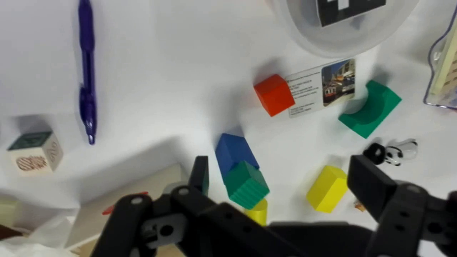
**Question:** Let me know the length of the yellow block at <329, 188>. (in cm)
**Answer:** 6.6

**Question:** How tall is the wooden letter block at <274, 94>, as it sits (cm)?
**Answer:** 3.0

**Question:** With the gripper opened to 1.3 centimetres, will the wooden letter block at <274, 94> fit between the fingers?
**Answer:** nope

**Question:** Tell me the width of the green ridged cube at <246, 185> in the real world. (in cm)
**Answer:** 4.0

